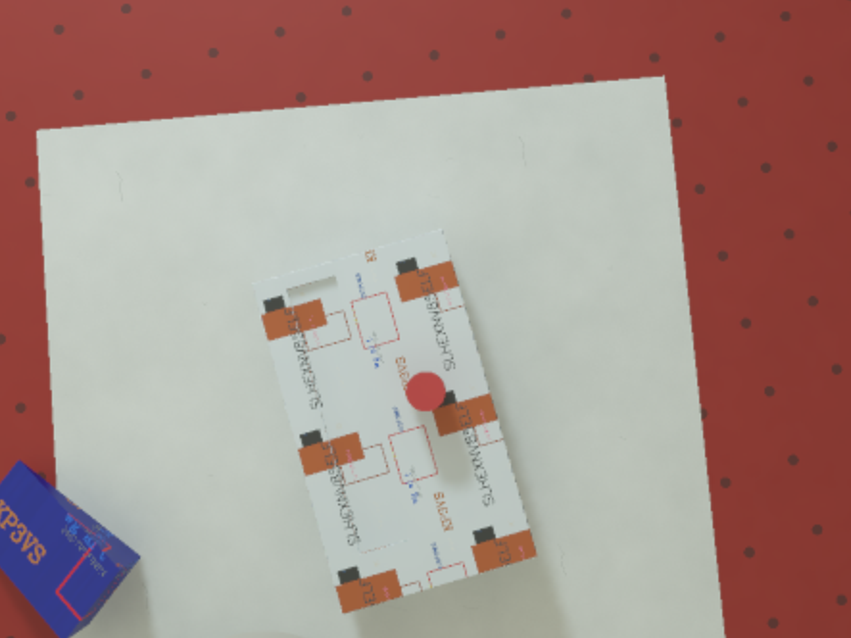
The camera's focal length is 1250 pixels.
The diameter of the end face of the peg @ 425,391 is 0.8 inches.
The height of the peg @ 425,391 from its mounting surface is 1.2 inches.
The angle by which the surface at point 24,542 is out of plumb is 62°.
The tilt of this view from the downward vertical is 3°.
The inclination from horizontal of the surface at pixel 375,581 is 0°.
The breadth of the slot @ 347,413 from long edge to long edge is 1.0 inches.
